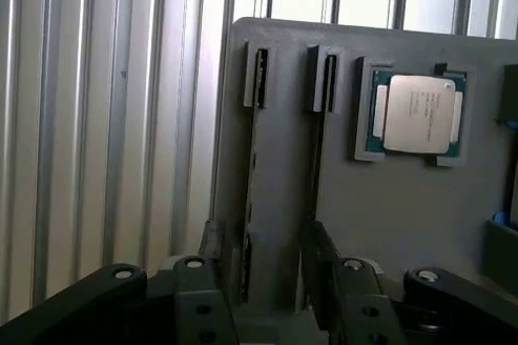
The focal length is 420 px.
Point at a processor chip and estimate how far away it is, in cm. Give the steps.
Location: (421, 101)
Edges: (417, 153), (421, 76)
Apparent size = √((421 - 417)² + (153 - 76)²) = 77 px
Physical size ≈ 4.2 cm
Distance = focal length × physical size / apparent size = 420 × 4.2 / 77 = 22.9 cm
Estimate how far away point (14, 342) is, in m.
0.07
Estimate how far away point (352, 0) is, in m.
0.24
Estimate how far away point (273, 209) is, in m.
0.24
